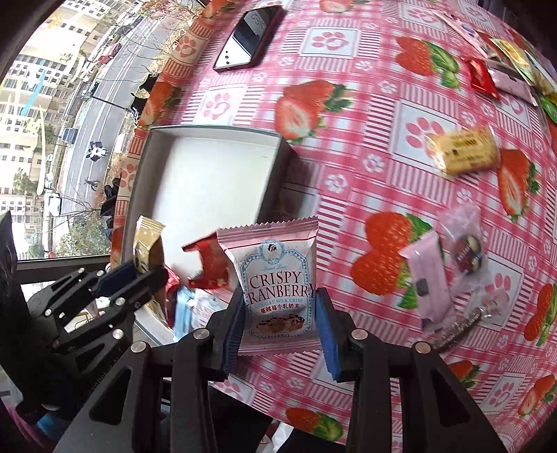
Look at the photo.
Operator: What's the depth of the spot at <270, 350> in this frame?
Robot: ~114 millimeters
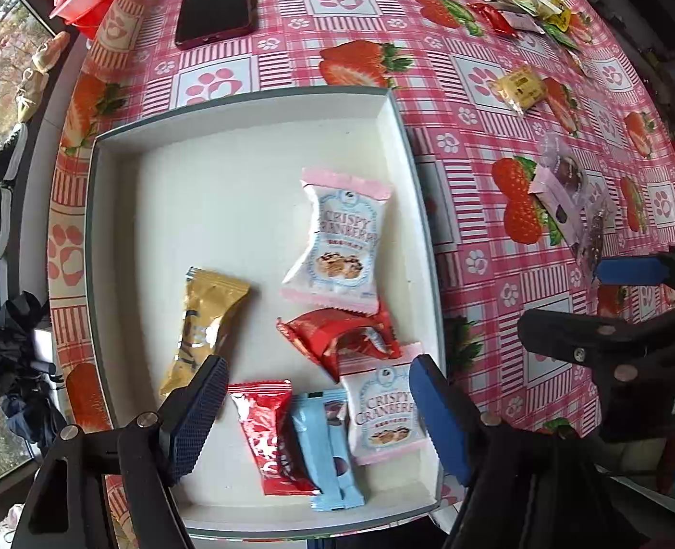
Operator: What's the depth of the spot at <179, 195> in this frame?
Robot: ~170 millimeters
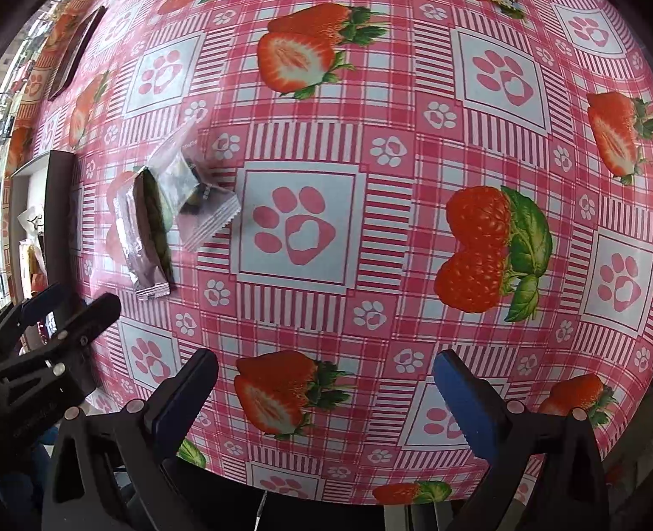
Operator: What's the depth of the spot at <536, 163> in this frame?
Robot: ~113 millimeters
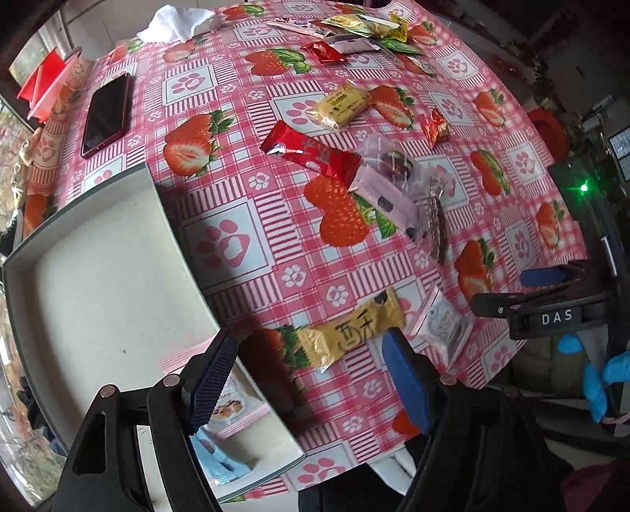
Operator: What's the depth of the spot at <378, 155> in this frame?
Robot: ~213 millimeters
